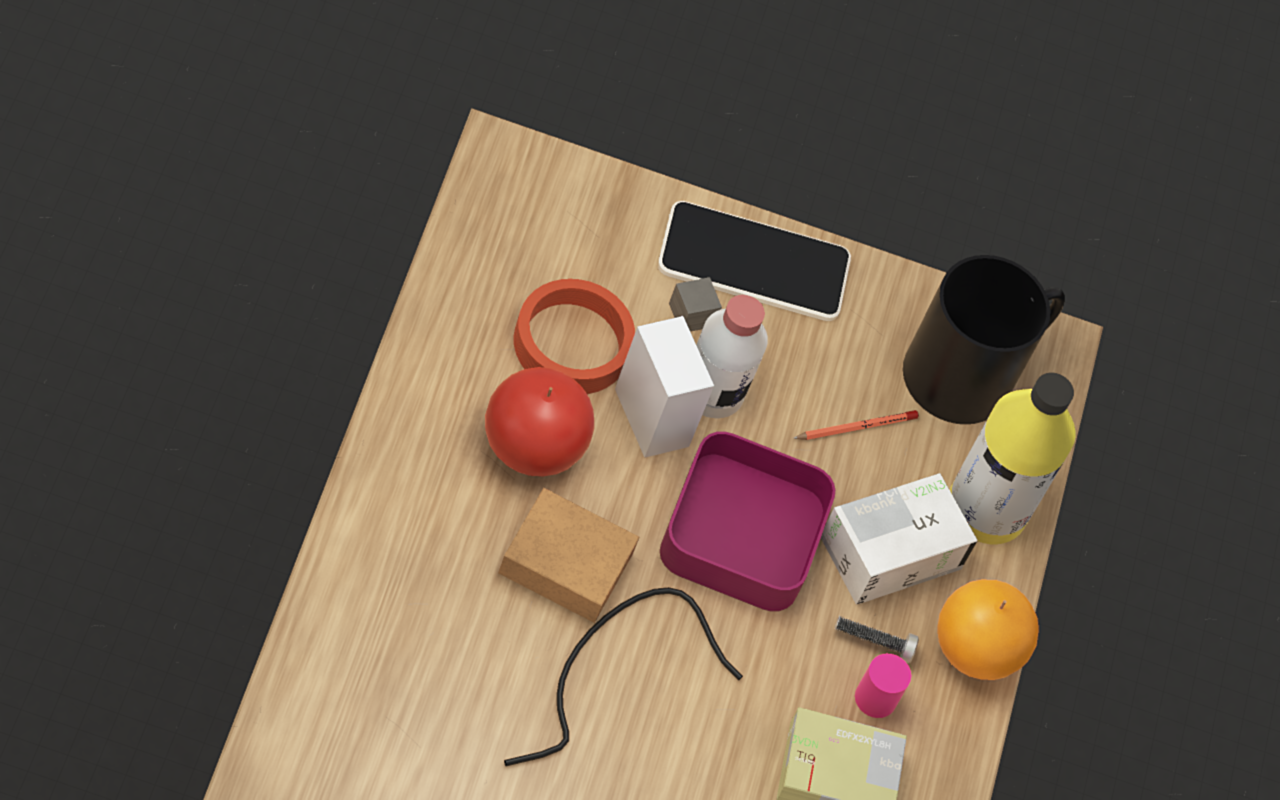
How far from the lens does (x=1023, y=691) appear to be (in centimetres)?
365.4

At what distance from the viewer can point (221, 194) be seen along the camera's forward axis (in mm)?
3785

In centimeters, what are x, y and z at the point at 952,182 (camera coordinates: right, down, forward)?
(36.8, -25.6, 399.8)

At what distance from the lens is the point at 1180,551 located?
378.9 centimetres

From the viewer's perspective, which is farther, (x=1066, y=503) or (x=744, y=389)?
(x=1066, y=503)

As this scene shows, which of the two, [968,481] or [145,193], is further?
[145,193]

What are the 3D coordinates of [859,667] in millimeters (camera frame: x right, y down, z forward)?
(168, 204, 2592)

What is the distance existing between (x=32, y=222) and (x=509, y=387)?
128.1 centimetres

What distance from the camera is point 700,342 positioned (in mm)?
2633

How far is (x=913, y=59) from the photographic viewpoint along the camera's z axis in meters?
4.084

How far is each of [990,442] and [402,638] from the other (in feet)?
1.543

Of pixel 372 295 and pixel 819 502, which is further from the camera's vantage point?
pixel 372 295

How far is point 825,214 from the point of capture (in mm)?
3936

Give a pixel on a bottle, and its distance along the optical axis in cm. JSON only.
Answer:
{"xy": [1015, 459], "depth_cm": 257.1}

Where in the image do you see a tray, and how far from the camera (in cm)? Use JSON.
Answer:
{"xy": [747, 521], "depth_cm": 263.7}

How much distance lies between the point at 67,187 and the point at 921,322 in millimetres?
1358

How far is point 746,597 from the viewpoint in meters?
2.596

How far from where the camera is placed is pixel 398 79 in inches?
154.19

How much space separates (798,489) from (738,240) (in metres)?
0.232
